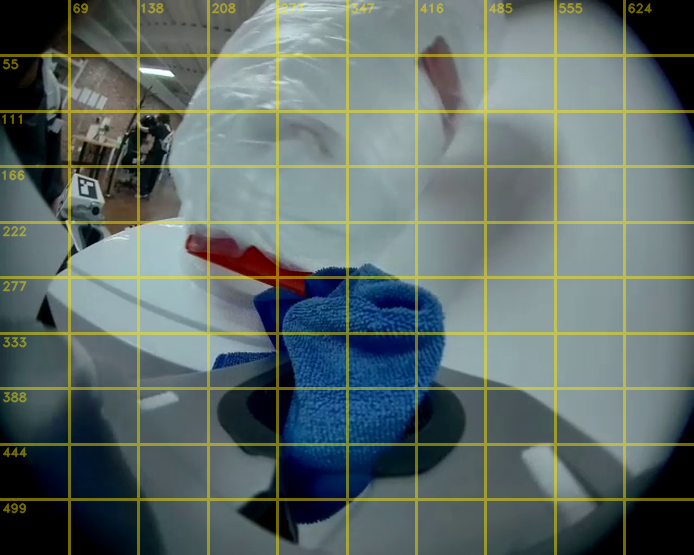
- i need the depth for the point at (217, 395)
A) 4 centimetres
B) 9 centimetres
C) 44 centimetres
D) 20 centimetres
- A)
